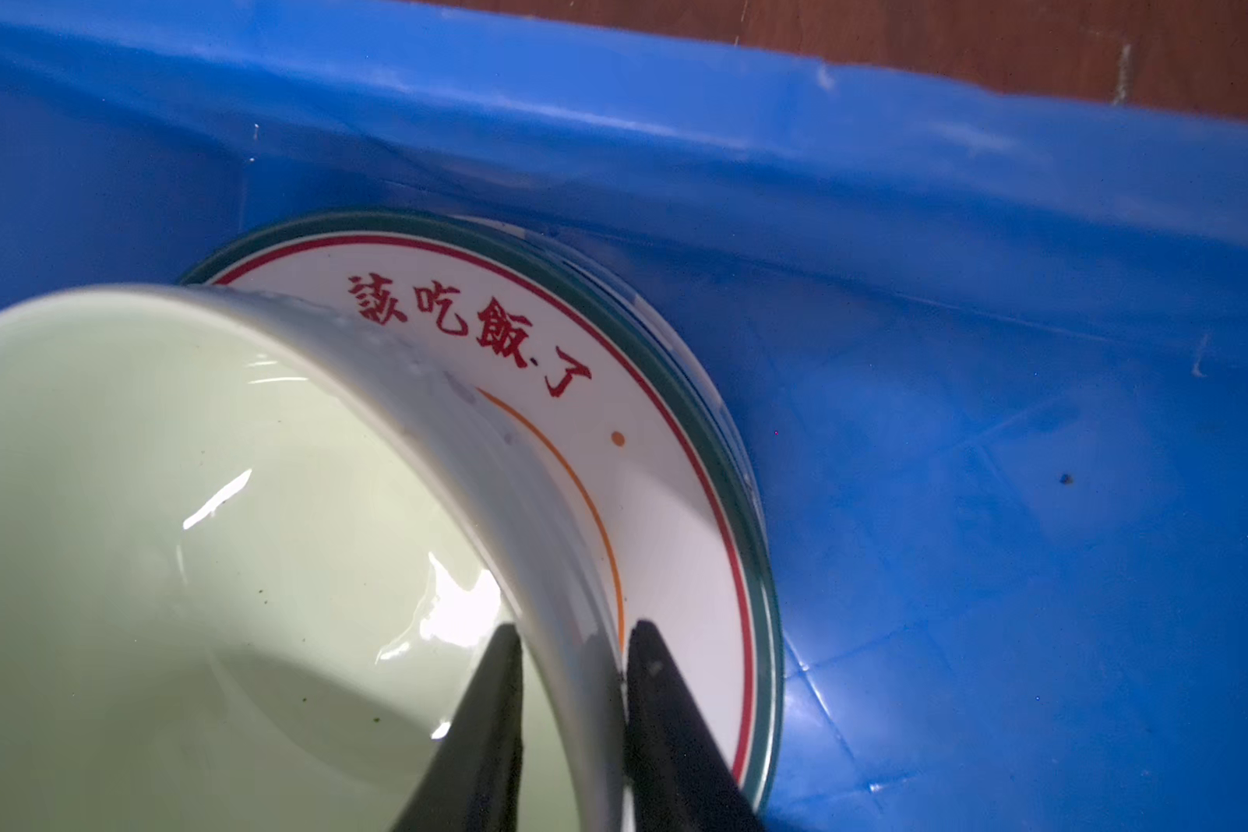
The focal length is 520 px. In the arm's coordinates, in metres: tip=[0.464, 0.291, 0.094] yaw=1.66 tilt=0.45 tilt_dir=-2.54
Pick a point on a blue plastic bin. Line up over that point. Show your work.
Blue plastic bin: pixel (980, 460)
Where the gripper would land: (602, 552)
Error right in the image: about 0.097 m
Error up in the image: about 0.020 m
Image right, in the arm's axes = (cos(yaw), sin(yaw)) = (cos(1.66), sin(1.66)) = (-0.089, 0.996)
Image up, in the arm's axes = (-sin(yaw), cos(yaw)) = (-0.996, -0.089)
Move = error right * image right + error up * image up = 0.097 * (-0.089, 0.996) + 0.020 * (-0.996, -0.089) = (-0.029, 0.095) m
New position = tip + move = (0.464, 0.291) + (-0.029, 0.095) = (0.435, 0.386) m
Length of the move = sqrt((-0.029)^2 + 0.095^2) = 0.099 m
Lined up to begin with (within 0.02 m)? 0.099 >= 0.02, so no
